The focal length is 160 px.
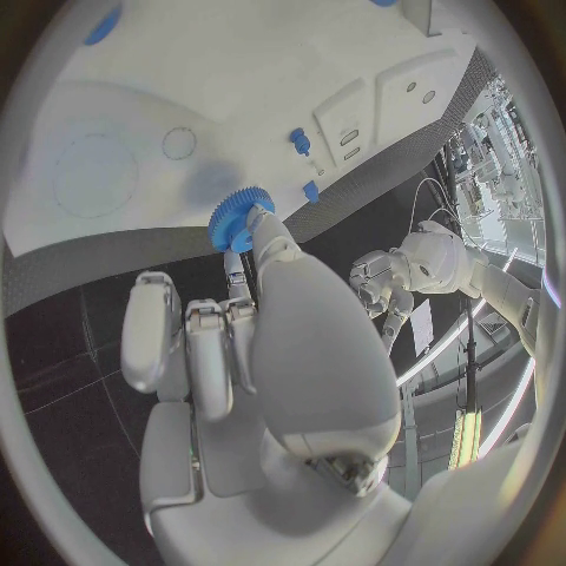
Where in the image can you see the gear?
(241, 219)

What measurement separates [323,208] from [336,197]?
4.3cm

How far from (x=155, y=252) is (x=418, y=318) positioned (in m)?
1.380

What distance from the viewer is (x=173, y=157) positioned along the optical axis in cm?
8.4

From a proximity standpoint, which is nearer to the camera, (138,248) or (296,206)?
(138,248)

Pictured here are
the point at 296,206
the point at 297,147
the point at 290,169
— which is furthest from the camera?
the point at 296,206

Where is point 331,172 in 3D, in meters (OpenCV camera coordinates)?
(0.085, -0.139, 0.221)

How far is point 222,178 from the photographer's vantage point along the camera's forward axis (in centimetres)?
13.3

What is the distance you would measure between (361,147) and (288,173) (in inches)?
4.10

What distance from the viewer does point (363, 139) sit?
0.487 feet

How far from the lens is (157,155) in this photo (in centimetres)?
7.4

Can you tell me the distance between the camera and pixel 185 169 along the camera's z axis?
0.327 ft

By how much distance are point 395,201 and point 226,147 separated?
811 mm

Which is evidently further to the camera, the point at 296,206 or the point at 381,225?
the point at 381,225

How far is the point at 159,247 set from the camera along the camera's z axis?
6.63 inches

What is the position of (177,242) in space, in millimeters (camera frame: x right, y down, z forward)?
(-136, -43, 187)

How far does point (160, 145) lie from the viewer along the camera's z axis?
7.0cm

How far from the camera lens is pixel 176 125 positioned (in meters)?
0.066

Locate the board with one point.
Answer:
(142,106)
